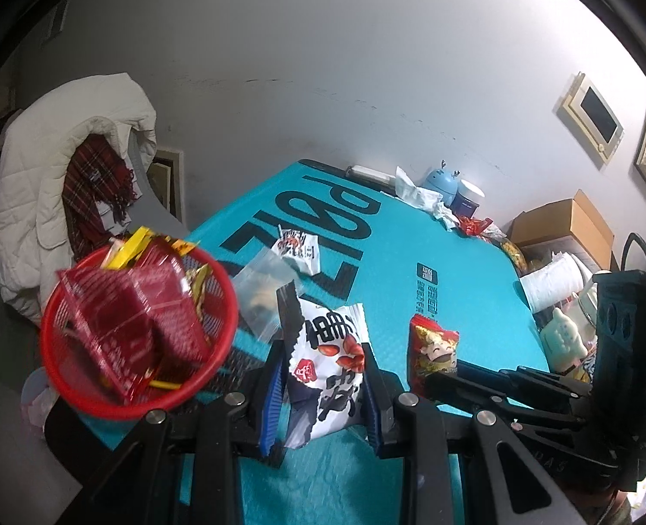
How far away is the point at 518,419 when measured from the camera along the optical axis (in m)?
0.088

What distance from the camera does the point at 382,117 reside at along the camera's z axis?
0.575 metres

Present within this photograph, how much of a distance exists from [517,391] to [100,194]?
2.863ft

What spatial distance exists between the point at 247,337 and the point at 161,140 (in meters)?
0.891

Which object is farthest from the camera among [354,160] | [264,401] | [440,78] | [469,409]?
[354,160]

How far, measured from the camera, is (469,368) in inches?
6.04

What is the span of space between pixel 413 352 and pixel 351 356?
0.265 ft

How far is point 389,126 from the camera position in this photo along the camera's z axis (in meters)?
0.583

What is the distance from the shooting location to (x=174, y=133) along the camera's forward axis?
2.392 ft

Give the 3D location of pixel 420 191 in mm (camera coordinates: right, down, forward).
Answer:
(222, -165, 565)

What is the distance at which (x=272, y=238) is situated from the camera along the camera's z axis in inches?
14.12

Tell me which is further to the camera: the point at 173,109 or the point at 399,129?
the point at 173,109

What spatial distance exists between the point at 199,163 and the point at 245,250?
0.637 metres

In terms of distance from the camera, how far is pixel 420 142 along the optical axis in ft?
1.913

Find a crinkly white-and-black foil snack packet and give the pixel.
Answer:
[326, 369]

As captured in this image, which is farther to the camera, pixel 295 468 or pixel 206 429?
pixel 295 468

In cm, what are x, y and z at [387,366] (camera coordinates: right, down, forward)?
(6.6, 10.5, 25.0)

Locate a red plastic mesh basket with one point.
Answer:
[104, 403]

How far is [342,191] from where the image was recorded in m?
0.529
